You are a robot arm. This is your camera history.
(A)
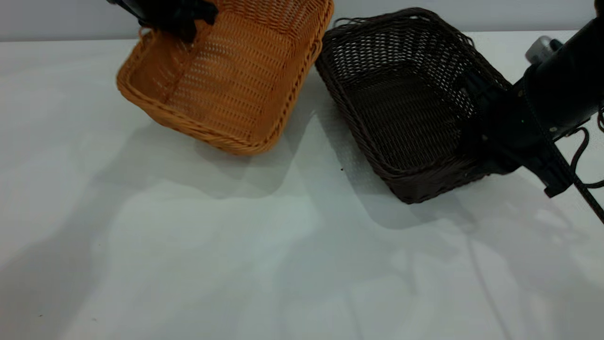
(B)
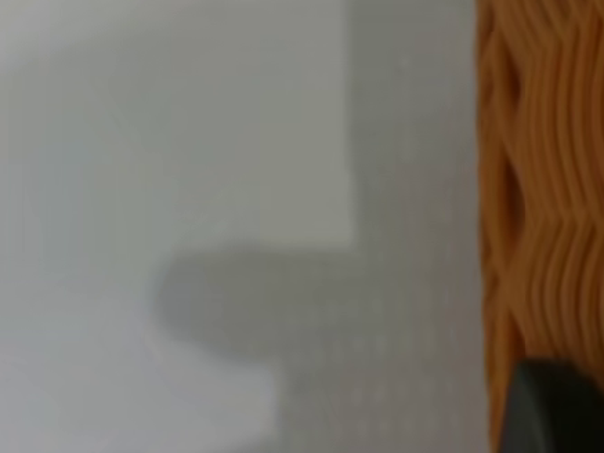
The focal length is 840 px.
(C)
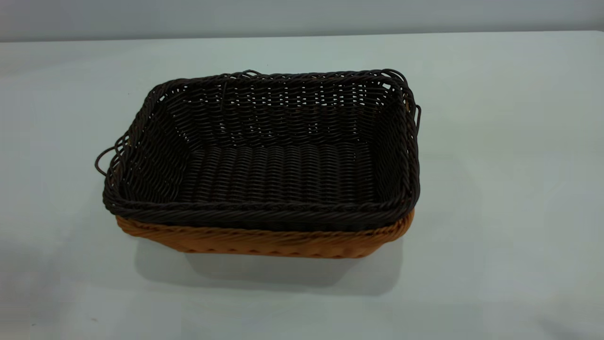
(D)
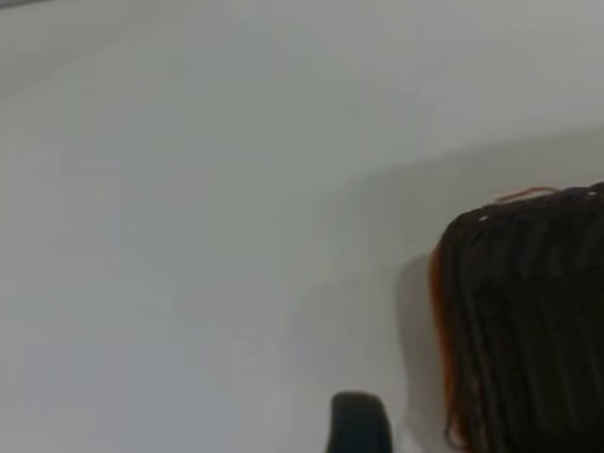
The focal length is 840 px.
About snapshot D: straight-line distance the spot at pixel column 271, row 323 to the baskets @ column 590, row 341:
22.4 centimetres.
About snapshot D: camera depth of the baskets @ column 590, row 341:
58.8 centimetres.
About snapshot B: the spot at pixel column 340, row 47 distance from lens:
26.5 centimetres.
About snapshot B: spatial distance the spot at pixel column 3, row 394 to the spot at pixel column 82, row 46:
11.0 centimetres.
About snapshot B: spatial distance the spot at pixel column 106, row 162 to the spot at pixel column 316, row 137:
6.4 centimetres.
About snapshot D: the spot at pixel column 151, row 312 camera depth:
63.4 centimetres.
